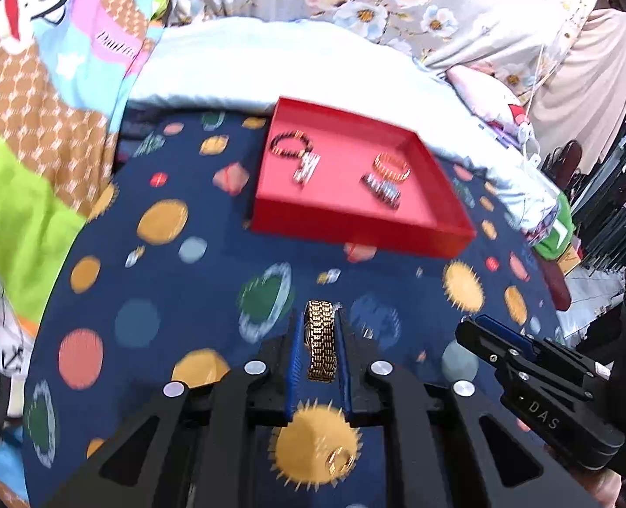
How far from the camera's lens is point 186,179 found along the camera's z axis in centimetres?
27.2

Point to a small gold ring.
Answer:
(340, 461)

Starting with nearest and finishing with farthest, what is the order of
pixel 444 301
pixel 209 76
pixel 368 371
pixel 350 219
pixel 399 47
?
pixel 368 371 < pixel 350 219 < pixel 444 301 < pixel 209 76 < pixel 399 47

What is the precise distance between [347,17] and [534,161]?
35.40 inches

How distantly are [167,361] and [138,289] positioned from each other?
0.066 metres

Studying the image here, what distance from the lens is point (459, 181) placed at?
1.430 ft

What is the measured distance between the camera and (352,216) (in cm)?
23.5

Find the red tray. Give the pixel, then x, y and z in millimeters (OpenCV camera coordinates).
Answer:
(353, 231), at (38, -21, 253)

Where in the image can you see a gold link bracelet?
(321, 341)

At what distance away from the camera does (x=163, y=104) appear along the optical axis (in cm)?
32.5

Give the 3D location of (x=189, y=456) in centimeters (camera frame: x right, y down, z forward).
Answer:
(-3.4, 5.6, 5.3)

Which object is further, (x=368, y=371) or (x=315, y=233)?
(x=315, y=233)

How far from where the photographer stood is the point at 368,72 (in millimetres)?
645

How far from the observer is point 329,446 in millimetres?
158

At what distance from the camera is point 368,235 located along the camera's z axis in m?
0.258

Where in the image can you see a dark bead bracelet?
(290, 143)

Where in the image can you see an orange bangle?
(391,166)

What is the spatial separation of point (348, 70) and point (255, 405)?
0.754 m

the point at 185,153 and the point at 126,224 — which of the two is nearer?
the point at 126,224

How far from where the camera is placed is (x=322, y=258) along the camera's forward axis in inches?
10.00

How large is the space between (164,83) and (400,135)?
41.3 centimetres

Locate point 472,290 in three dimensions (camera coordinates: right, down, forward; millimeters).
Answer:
(192, 45, 281)
